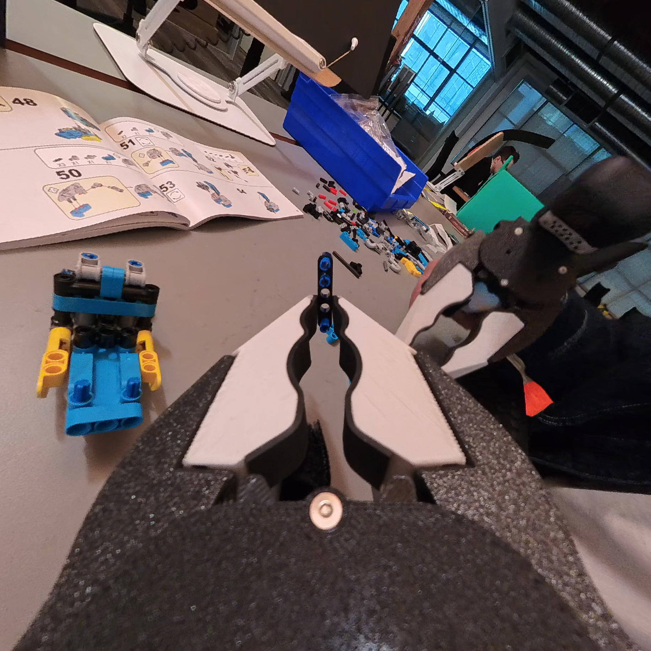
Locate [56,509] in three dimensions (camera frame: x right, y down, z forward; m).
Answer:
(-0.100, 0.069, 0.109)

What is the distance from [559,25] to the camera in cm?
385.0

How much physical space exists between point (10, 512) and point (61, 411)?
37 mm

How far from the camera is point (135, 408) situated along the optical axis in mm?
117

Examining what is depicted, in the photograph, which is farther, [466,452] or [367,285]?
[367,285]

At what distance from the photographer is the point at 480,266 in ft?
0.763

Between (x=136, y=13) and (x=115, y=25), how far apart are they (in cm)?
14.3

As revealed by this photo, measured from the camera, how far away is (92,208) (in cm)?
18.4

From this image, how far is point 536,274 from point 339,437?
193 millimetres

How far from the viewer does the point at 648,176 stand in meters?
0.137

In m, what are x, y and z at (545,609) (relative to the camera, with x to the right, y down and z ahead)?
(0.032, 0.041, 0.040)

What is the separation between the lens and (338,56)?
0.430m

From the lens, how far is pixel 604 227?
156 millimetres

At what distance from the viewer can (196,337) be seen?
187 millimetres

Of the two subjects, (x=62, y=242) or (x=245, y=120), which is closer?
(x=62, y=242)

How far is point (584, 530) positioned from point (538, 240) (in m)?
0.270

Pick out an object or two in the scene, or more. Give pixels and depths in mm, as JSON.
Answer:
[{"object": "open instruction booklet", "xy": [136, 179], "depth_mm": 216}, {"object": "blue bin", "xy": [350, 150], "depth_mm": 539}]

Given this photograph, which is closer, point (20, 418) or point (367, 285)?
point (20, 418)
